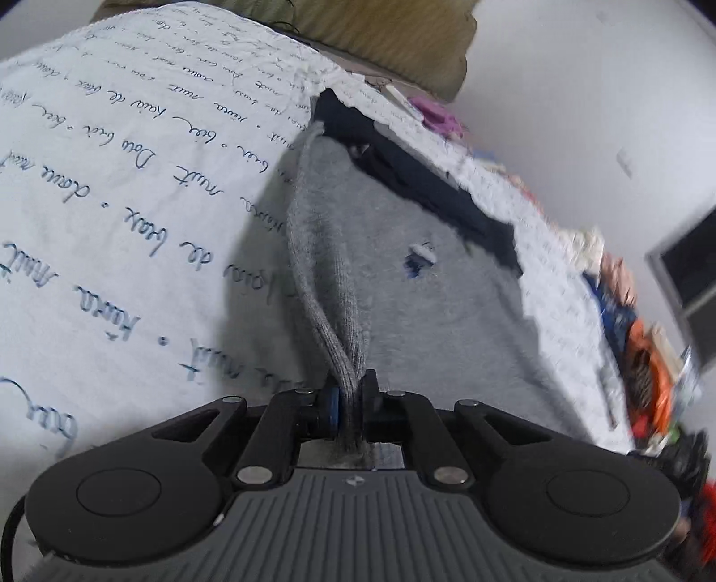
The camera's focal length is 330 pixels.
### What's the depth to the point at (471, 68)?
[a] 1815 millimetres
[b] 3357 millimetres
a

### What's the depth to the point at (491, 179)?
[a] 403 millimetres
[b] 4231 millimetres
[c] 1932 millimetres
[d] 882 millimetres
d

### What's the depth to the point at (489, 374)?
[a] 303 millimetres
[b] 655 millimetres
a

